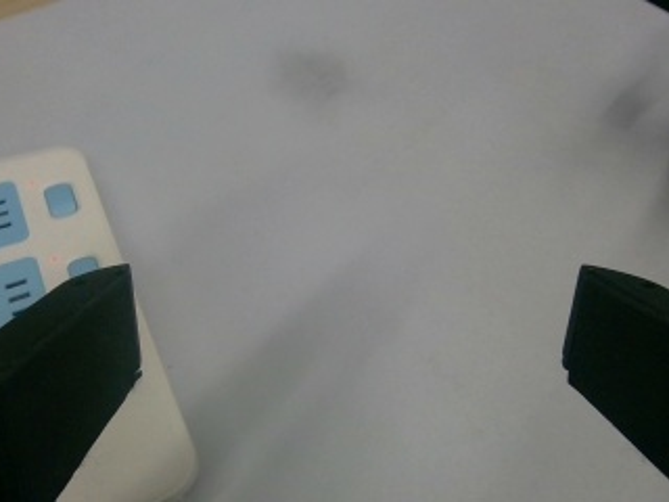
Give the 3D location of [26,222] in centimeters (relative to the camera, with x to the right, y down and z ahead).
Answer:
(-13.3, -1.2, 18.7)

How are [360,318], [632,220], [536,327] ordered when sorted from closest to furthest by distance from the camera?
[360,318], [536,327], [632,220]

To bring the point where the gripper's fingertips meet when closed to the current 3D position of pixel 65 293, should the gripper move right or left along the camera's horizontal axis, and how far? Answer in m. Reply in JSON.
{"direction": "left", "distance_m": 0.049}

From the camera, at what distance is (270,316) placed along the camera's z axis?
0.742ft

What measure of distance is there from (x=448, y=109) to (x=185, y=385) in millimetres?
263

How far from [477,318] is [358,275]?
0.071m

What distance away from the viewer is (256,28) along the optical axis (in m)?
0.332

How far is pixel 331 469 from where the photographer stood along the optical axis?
20.0cm

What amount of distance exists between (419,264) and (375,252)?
2.7cm

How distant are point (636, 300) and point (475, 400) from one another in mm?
170

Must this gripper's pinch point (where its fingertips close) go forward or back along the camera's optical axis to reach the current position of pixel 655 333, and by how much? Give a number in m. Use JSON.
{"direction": "back", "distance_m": 0.041}

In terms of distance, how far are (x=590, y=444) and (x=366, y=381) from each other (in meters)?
0.119

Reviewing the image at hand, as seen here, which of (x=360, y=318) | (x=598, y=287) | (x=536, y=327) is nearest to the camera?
(x=598, y=287)

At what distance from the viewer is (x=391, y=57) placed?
355mm

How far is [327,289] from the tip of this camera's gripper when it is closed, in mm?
129

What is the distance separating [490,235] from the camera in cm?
28.9

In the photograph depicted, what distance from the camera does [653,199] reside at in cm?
34.2

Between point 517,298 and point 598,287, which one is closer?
point 598,287

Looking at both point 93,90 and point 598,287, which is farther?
point 93,90

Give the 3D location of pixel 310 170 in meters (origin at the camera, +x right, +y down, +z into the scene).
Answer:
(-0.015, -0.049, 0.278)

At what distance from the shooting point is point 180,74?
0.292 metres

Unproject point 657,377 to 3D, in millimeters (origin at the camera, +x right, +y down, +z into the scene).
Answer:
(50, 20, 73)

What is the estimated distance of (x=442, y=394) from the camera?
0.229 m

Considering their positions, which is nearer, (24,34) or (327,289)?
(327,289)

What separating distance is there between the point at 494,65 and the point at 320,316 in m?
0.276

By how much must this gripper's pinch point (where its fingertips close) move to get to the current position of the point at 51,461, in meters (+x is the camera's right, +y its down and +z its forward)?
(-0.044, 0.023, -0.051)

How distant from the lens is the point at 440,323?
0.248m
